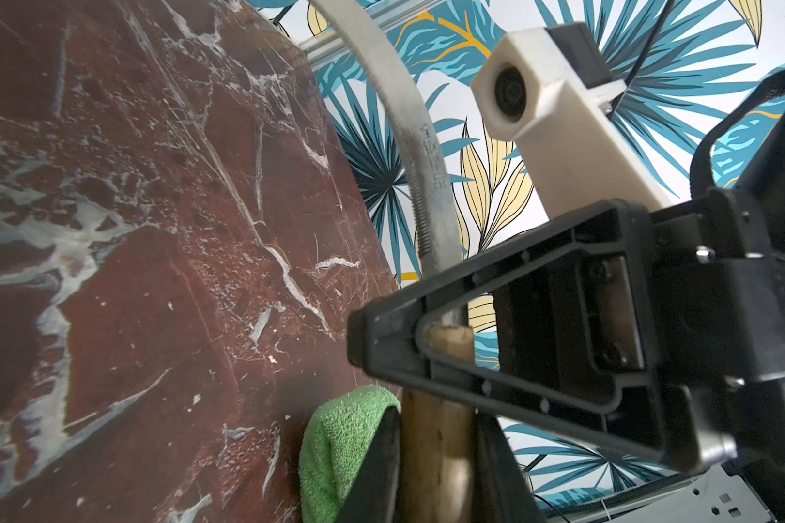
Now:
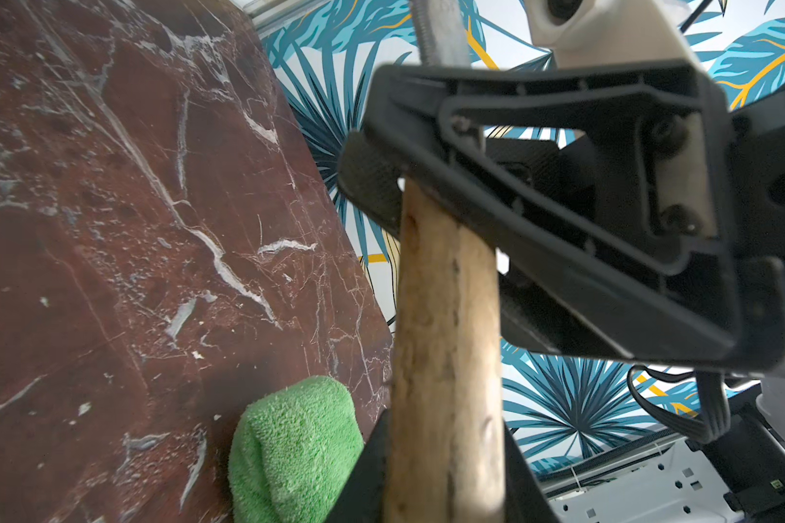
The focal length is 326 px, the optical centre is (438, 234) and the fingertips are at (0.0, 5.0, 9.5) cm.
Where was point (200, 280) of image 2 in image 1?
[273, 292]
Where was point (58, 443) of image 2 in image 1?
[180, 426]
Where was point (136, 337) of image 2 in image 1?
[230, 340]
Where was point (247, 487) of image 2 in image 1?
[316, 483]
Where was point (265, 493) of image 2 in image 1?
[332, 489]
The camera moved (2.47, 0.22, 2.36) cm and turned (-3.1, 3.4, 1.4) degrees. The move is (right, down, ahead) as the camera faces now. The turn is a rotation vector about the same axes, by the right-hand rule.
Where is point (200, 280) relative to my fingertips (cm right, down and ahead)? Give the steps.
Same point in image 1: (273, 292)
Lens distortion: small
Without the rotation = (273, 292) rotated by (3.1, -3.4, -1.4) degrees = (251, 280)
Disparity in x = 251 - 200 = 51 px
Pixels from centre = 251 - 438 = -187 px
Depth = (focal length × move right - pixels from centre × move ahead) / disparity = (326 × 2.47 - (-187) × 2.36) / 51 = (805.22 - (-441.32)) / 51 = 1246.54 / 51 = 24.4 cm
Right of the camera ≈ -17.8 cm
Down from the camera ≈ 3.2 cm
From the fingertips = (right, down, depth) - fingertips = (-17.8, 3.2, 24.4) - (0.0, 5.0, 9.5) = (-17.8, -1.8, 14.9) cm
Between the fingers? no
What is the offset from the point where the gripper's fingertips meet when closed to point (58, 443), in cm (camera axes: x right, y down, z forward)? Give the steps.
Same point in image 1: (180, 426)
Lens distortion: small
Without the rotation = (180, 426) rotated by (3.1, -3.4, -1.4) degrees = (161, 418)
Disparity in x = 161 - 58 = 103 px
Pixels from centre = 161 - 438 = -277 px
Depth = (focal length × move right - pixels from centre × move ahead) / disparity = (326 × 2.47 - (-277) × 2.36) / 103 = (805.22 - (-653.72)) / 103 = 1458.94 / 103 = 14.2 cm
Right of the camera ≈ -16.6 cm
Down from the camera ≈ 8.6 cm
From the fingertips = (right, down, depth) - fingertips = (-16.6, 8.6, 14.2) - (0.0, 5.0, 9.5) = (-16.6, 3.6, 4.7) cm
Between the fingers? no
